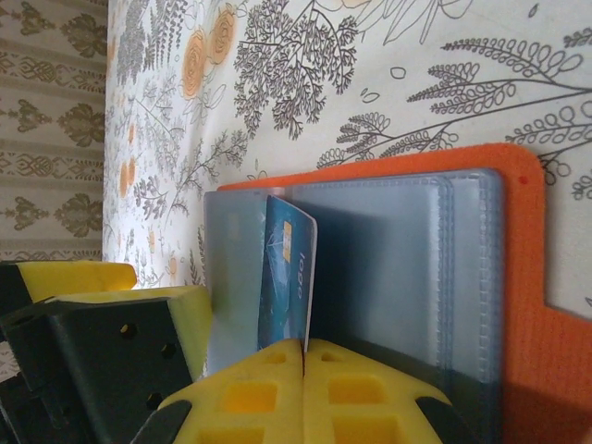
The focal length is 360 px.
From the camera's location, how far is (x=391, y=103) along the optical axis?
0.314 ft

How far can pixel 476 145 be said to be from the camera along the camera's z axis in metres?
0.075

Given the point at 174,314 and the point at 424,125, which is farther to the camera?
the point at 174,314

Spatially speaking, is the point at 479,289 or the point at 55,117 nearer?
the point at 479,289

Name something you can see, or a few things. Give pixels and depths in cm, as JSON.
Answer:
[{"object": "blue credit card", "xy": [287, 277], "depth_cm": 10.5}]

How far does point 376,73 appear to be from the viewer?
0.329 ft

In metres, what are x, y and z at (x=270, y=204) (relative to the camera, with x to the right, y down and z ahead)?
(-0.009, -0.006, 0.122)

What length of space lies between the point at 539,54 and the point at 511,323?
5.1 cm

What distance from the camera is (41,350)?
0.108 metres

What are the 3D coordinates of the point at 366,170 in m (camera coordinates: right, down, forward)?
(0.018, -0.014, 0.098)

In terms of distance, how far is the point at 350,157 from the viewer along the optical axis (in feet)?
0.355

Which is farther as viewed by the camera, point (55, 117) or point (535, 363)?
point (55, 117)

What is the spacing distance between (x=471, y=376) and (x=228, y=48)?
0.572 ft

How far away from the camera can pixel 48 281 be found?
207 mm

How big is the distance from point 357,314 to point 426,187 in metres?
0.038

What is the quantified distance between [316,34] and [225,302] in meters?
0.113

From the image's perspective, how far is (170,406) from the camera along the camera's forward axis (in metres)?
0.063

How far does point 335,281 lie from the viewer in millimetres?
102
